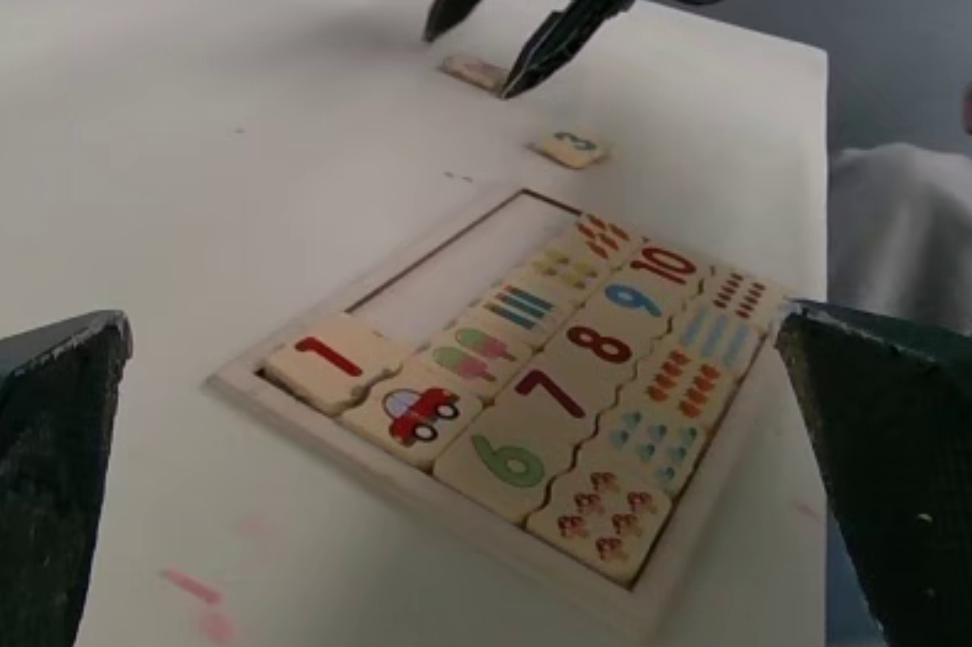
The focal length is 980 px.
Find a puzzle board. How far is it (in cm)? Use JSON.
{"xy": [552, 375], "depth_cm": 29.8}
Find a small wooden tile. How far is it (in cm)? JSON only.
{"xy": [328, 367], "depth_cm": 28.2}
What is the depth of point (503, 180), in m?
0.43
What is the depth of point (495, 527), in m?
0.24
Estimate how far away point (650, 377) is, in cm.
30.6
